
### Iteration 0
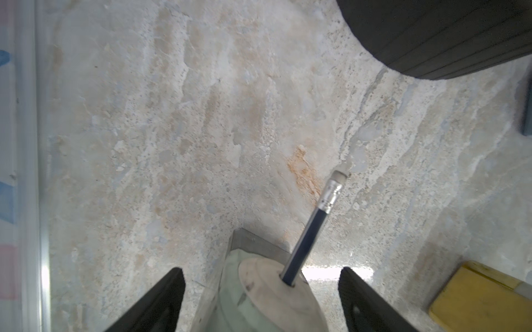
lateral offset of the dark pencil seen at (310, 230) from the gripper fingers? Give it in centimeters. 2.3 right

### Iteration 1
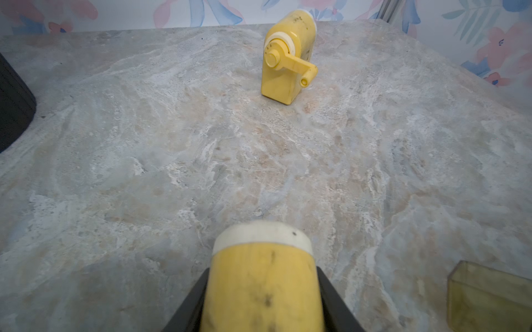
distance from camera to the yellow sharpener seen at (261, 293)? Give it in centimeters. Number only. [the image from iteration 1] 5.6
